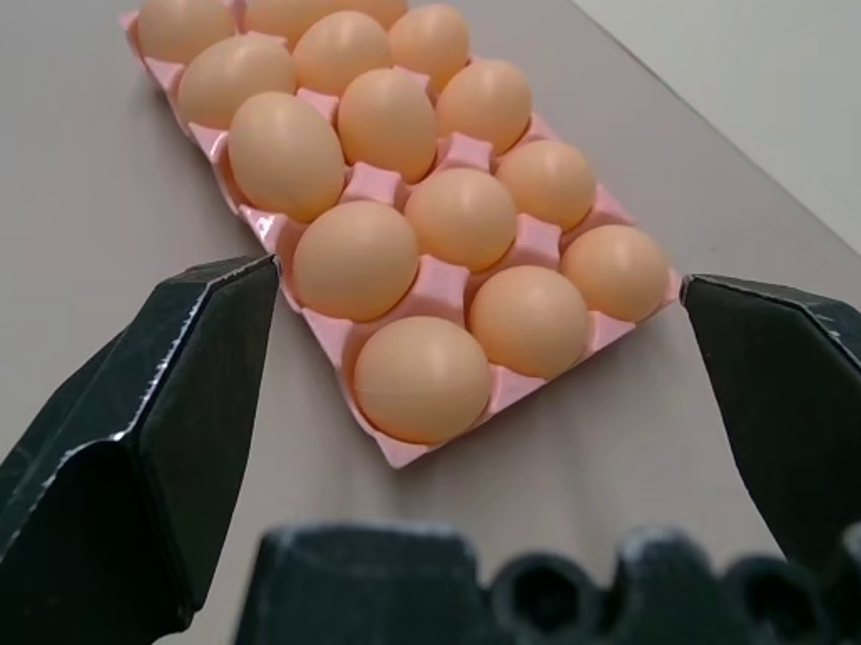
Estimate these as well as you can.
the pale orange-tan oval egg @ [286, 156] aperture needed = 4.4 cm.
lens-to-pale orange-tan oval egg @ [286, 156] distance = 23.0 cm.
